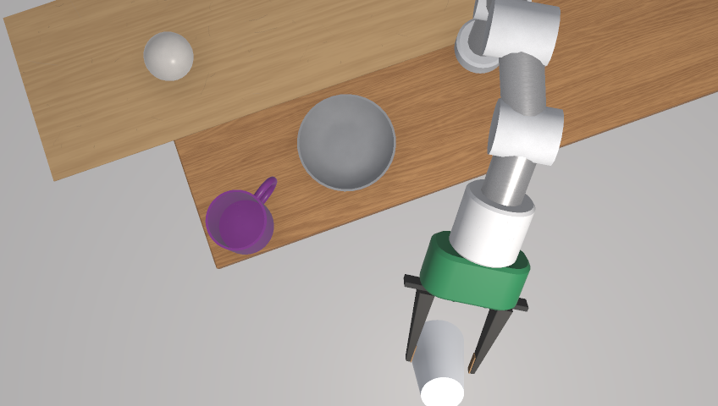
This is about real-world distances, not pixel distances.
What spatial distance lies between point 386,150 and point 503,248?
0.357 metres

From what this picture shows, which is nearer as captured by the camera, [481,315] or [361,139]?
[361,139]

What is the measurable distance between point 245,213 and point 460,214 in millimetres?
404

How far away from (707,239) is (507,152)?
1140mm

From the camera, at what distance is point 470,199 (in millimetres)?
796

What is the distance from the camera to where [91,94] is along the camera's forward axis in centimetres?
114.7

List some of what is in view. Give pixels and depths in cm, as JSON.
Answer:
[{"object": "bowl", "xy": [346, 142], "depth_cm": 113.6}, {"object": "mug", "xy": [241, 219], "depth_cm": 112.4}]

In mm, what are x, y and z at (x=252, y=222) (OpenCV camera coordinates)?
(-146, 26, 1123)

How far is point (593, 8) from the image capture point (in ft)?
3.815

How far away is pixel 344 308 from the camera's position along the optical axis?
1.713 m

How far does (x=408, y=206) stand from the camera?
1738mm

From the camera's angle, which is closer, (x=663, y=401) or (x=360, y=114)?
(x=360, y=114)

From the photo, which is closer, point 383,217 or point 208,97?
point 208,97

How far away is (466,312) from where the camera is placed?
67.36 inches

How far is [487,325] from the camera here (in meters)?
0.883

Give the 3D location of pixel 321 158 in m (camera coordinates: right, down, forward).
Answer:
(-0.052, -0.062, 1.132)

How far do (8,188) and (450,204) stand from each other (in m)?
0.942

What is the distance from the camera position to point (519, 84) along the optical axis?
74.9cm
